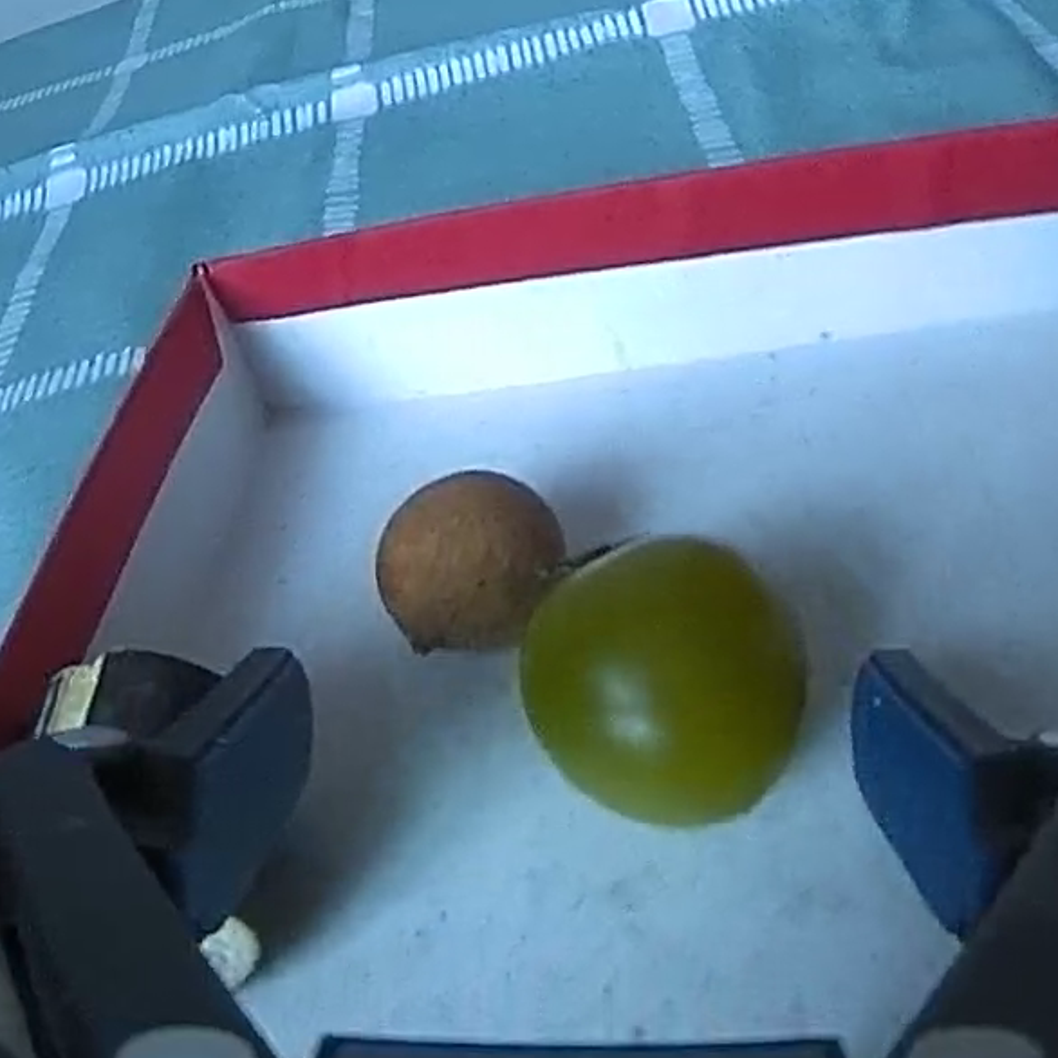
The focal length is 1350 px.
How wide do my fingers need to spread to hold the green tomato seen at (656,659)? Use mm. A rough figure will do. Answer: approximately 34 mm
